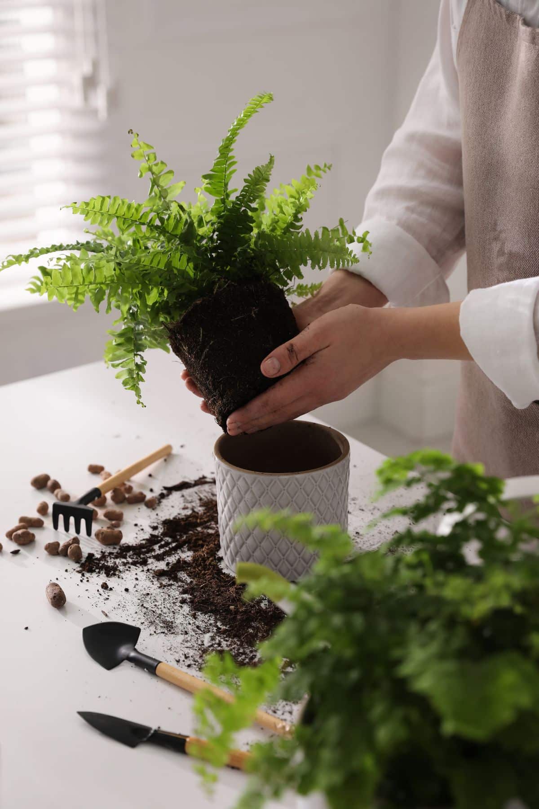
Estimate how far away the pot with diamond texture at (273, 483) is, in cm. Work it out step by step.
Endpoints: (291, 421), (291, 581)
True span ≈ 18.2 cm
Span in the image = 581 - 421 = 160 px
Focal length ≈ 780 px
Depth = focal length × true span / span in the image = 780 × 18.2 / 160 = 88.7 cm
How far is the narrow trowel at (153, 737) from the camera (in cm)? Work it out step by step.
Endpoints: (83, 720), (247, 764)
True span ≈ 14.8 cm
Span in the image = √((247 - 83)² + (764 - 720)²) = 170 px
Depth = focal length × true span / span in the image = 780 × 14.8 / 170 = 67.9 cm
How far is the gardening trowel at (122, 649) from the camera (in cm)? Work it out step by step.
Endpoints: (83, 644), (286, 723)
True span ≈ 21.7 cm
Span in the image = √((286 - 83)² + (723 - 644)²) = 218 px
Depth = focal length × true span / span in the image = 780 × 21.7 / 218 = 77.6 cm
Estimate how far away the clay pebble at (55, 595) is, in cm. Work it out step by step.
Endpoints: (48, 583), (62, 608)
True span ≈ 3.1 cm
Span in the image = √((62 - 48)² + (608 - 583)²) = 29 px
Depth = focal length × true span / span in the image = 780 × 3.1 / 29 = 83.4 cm
